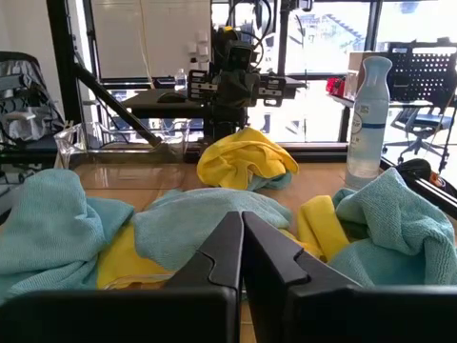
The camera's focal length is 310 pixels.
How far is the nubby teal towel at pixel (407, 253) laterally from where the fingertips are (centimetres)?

Right 17.9 centimetres.

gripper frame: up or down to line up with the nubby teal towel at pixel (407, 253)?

Down.

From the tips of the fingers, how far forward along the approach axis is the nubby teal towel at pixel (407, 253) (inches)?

6.3 inches.

